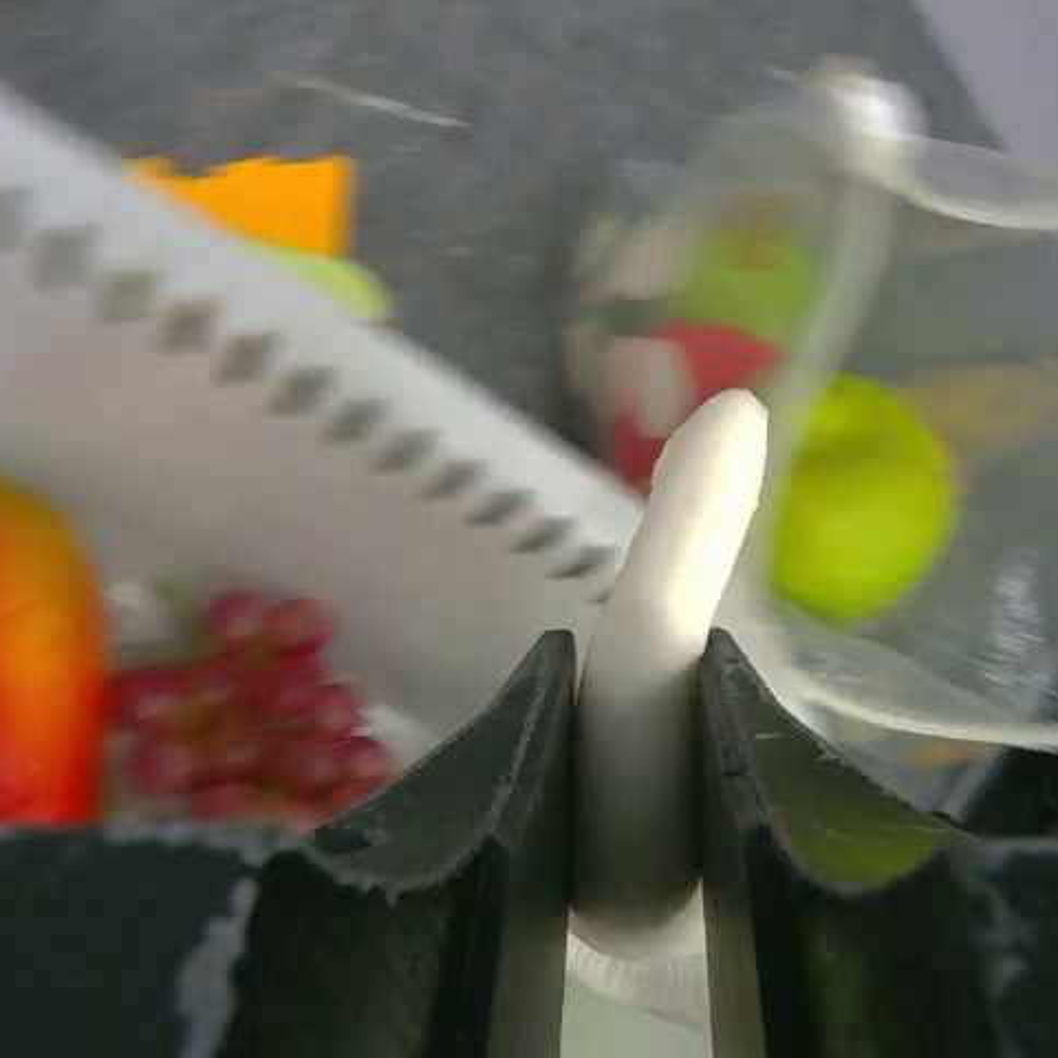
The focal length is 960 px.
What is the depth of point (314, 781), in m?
0.270
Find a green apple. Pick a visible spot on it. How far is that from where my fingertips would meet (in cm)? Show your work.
Where the fingertips would meet: pixel (635, 651), depth: about 14.9 cm
Green apple: pixel (869, 494), depth: about 25.3 cm
Ahead = object depth - fingertip depth = 25.3 - 14.9 = 10.4 cm
Right of the fingertips: about 6.1 cm
Down from the fingertips: about -2.8 cm
Straight-line distance = sqrt(ahead^2 + right^2 + down^2) = sqrt(10.4^2 + 6.1^2 + (-2.8)^2) = 12.4 cm
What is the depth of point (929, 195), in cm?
18.9
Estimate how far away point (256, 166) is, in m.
0.309
